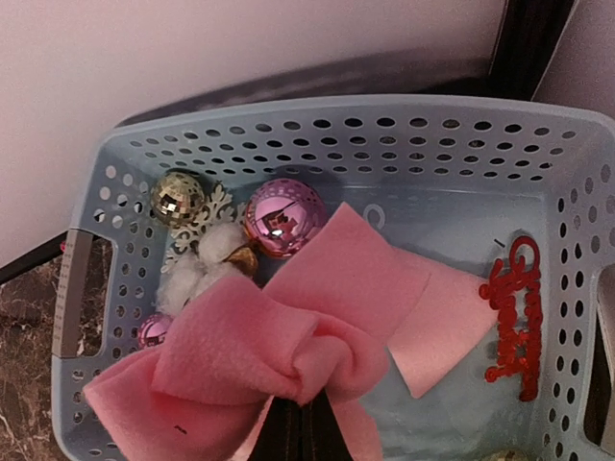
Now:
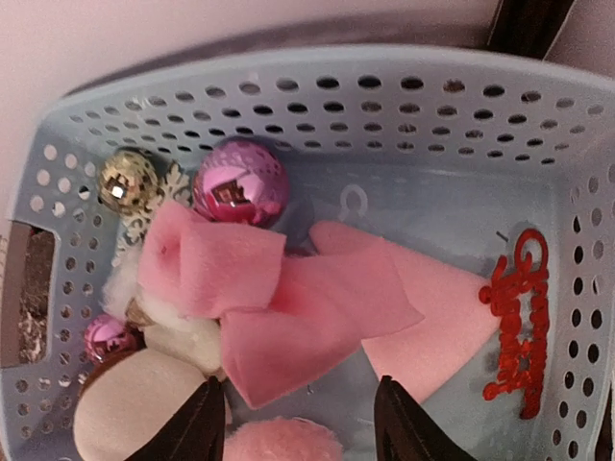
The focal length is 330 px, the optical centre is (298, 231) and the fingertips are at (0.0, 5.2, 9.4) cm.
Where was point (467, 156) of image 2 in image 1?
[467, 176]
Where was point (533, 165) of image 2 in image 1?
[524, 182]
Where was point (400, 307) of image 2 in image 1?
[413, 305]
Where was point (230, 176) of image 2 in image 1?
[278, 206]
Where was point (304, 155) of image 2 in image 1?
[332, 177]
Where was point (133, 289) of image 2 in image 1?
[187, 292]
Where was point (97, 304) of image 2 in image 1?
[149, 305]
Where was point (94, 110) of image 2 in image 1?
[154, 138]
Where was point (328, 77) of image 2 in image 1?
[354, 118]
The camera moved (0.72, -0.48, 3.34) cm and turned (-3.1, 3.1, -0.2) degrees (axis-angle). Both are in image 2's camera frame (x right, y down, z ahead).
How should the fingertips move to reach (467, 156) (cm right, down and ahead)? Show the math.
Match in image 1: (467, 176)
Lens distortion: large, but it mostly cancels out here
Without the rotation = (467, 176) rotated by (3.1, -3.1, 0.2) degrees = (447, 160)
Shift in x = 447 - 467 = -20 px
Pixels from centre = 447 - 298 = 149 px
Depth = (focal length * move right - pixels from centre * move ahead) / shift = (330 * 0.72 - 149 * 3.34) / (-20) = (237.6 - 497.66) / (-20) = -260.06 / (-20) = 13.0 cm
Right of the camera ≈ 7.4 cm
Down from the camera ≈ -3.3 cm
Offset = (right, down, depth) - fingertips = (7.4, -3.3, 13.0) - (0.0, 5.2, 9.4) = (7.4, -8.5, 3.6) cm
Between the fingers? no
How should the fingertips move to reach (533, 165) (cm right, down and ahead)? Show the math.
Match in image 1: (524, 182)
Lens distortion: large, but it mostly cancels out here
Without the rotation = (524, 182) rotated by (3.1, -3.1, 0.2) degrees = (501, 166)
Shift in x = 501 - 533 = -32 px
Pixels from centre = 501 - 298 = 203 px
Depth = (focal length * move right - pixels from centre * move ahead) / shift = (330 * 0.72 - 203 * 3.34) / (-32) = (237.6 - 678.02) / (-32) = -440.42 / (-32) = 13.8 cm
Right of the camera ≈ 12.1 cm
Down from the camera ≈ -3.4 cm
Offset = (right, down, depth) - fingertips = (12.1, -3.4, 13.8) - (0.0, 5.2, 9.4) = (12.1, -8.6, 4.4) cm
Between the fingers? no
